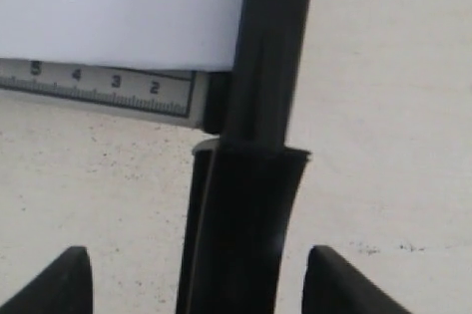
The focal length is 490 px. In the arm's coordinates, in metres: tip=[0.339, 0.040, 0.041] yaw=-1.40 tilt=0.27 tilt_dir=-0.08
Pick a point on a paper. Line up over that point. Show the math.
Paper: at (147, 0)
Spot straight below the gripper: (199, 279)
Offset right in the image ≈ -0.014 m
Offset up in the image ≈ 0.068 m
Image right, in the arm's axes = (cos(yaw), sin(yaw)) = (cos(-1.40), sin(-1.40)) = (0.170, -0.985)
Image up, in the arm's axes = (-sin(yaw), cos(yaw)) = (0.985, 0.170)
Move = offset right · image right + offset up · image up = -0.014 · (0.170, -0.985) + 0.068 · (0.985, 0.170) = (0.065, 0.025) m
Target = tip + move = (0.339, 0.040) + (0.065, 0.025) = (0.404, 0.065) m
Distance to move = √(0.065² + 0.025²) = 0.070 m
Lined up to begin with (within 0.02 m)? 0.070 ≥ 0.02, so no
